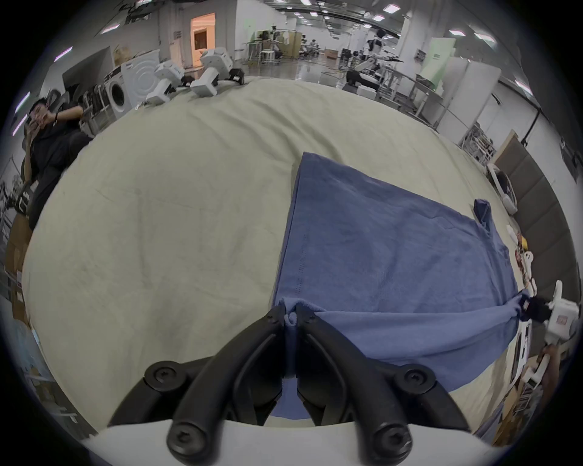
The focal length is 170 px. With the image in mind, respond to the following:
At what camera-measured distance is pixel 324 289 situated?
0.152 metres

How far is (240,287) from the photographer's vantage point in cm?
14.5

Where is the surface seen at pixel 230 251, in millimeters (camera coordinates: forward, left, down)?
(160, 59, 17)

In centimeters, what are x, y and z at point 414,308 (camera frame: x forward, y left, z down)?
(15.0, -13.7, 8.5)

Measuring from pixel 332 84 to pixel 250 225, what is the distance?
3.825m

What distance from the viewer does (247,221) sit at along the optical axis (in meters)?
0.179

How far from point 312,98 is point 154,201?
511 millimetres

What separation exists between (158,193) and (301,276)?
0.213 m

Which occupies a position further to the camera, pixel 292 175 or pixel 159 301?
pixel 292 175

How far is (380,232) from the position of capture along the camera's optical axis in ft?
0.634

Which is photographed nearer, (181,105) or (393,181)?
(393,181)

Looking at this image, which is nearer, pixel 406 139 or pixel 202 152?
pixel 202 152

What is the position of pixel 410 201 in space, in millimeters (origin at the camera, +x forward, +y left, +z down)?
(232, -190, -51)

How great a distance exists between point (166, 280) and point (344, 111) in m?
0.539

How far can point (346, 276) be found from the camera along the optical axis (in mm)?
161

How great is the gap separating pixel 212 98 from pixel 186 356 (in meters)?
0.607

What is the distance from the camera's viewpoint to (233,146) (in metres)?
0.244

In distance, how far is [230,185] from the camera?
20.1 centimetres

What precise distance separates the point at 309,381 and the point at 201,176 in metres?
0.245

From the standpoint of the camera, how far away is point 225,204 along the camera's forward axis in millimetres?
186

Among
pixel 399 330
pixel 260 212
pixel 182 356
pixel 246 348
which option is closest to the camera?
pixel 246 348

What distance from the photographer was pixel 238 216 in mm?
180

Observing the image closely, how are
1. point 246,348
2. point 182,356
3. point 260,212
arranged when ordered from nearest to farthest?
1. point 246,348
2. point 182,356
3. point 260,212
